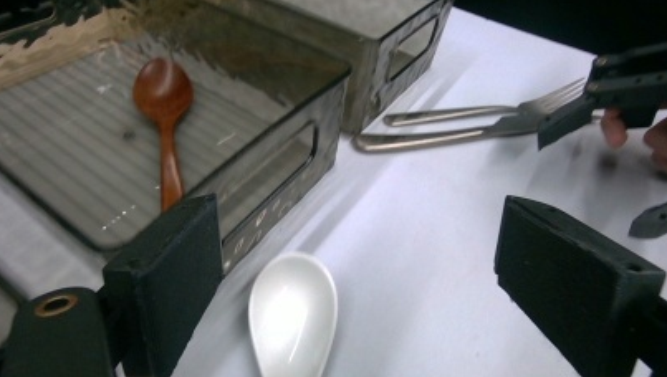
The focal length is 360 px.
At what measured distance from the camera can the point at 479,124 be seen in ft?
0.993

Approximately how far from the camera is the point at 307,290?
17.7 centimetres

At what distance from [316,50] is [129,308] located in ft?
0.588

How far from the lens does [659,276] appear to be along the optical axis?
0.202 feet

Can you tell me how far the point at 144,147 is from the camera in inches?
9.59

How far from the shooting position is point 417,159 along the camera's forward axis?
26.9 centimetres

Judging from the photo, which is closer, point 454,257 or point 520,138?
point 454,257

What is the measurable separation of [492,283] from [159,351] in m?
0.193

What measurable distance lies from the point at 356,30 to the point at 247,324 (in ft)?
1.046

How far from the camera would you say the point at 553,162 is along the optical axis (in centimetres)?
28.6

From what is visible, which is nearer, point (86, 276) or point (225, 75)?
point (86, 276)

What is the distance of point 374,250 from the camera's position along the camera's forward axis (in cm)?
21.4

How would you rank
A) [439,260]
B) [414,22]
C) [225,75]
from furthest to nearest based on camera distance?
[225,75], [414,22], [439,260]

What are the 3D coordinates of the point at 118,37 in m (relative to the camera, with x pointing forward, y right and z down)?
(0.324, -0.198, -0.139)

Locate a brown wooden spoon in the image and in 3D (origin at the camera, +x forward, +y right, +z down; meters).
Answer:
(166, 118), at (0.250, -0.118, -0.050)

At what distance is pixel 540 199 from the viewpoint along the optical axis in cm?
25.8

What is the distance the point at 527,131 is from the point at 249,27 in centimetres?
23.5

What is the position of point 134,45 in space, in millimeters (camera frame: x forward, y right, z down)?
(316, -178, -129)

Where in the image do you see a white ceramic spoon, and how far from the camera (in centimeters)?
(292, 319), 17.5 centimeters
